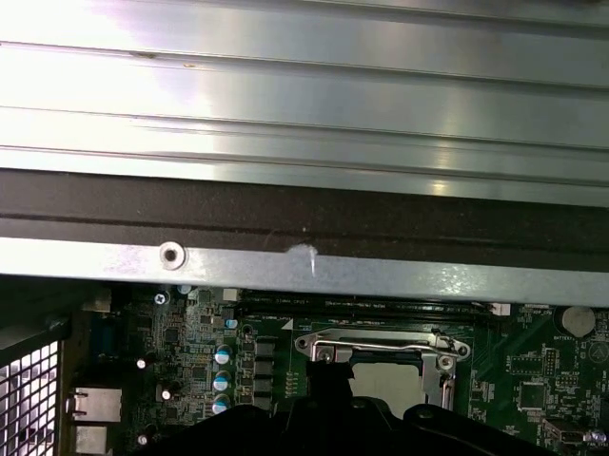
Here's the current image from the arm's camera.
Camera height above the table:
9.4 inches
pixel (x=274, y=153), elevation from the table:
0.0 inches
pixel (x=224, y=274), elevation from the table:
6.7 inches
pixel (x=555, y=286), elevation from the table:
6.7 inches
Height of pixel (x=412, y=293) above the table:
6.7 inches
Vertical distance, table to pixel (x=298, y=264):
6.7 inches
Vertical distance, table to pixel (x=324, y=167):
0.0 inches
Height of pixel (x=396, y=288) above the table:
6.7 inches
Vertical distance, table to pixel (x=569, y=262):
6.7 inches
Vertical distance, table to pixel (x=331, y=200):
6.8 inches
